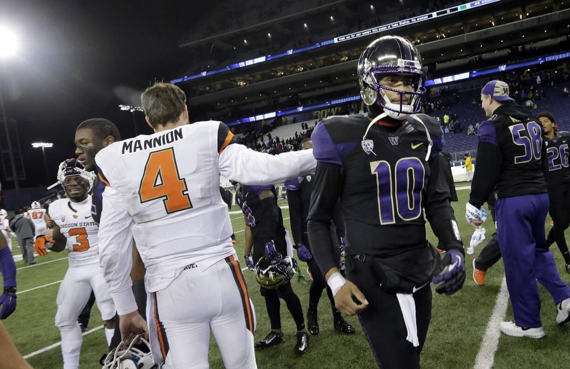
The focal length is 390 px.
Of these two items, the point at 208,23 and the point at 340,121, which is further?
the point at 208,23

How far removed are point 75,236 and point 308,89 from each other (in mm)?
42308

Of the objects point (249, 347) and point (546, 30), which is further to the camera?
point (546, 30)

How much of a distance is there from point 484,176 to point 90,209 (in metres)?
3.71

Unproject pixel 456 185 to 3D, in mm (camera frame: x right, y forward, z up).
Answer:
(8244, 18484, -56)

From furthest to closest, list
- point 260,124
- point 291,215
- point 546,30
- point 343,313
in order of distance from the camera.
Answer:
point 260,124 > point 546,30 > point 291,215 > point 343,313

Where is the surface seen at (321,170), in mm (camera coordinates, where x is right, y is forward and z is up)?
(181, 1932, 69)

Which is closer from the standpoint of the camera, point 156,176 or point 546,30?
point 156,176

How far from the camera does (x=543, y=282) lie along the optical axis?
3637 mm

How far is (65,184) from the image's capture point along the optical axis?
3.87m

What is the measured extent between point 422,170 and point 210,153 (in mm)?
1080

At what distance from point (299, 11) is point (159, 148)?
42553 mm

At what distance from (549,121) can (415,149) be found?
464 cm

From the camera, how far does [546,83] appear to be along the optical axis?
29.4m

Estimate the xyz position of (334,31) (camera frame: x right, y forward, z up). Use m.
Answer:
(5.10, 40.03, 15.87)

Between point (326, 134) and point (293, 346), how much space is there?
3.06 m

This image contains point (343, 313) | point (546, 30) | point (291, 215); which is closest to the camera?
point (343, 313)

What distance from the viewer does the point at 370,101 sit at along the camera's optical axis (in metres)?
2.01

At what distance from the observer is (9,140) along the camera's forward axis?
95.0 ft

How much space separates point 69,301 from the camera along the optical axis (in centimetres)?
370

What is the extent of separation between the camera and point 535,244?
3.55 meters

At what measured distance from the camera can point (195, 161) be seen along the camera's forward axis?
1.94 m

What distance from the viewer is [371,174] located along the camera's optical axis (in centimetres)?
189
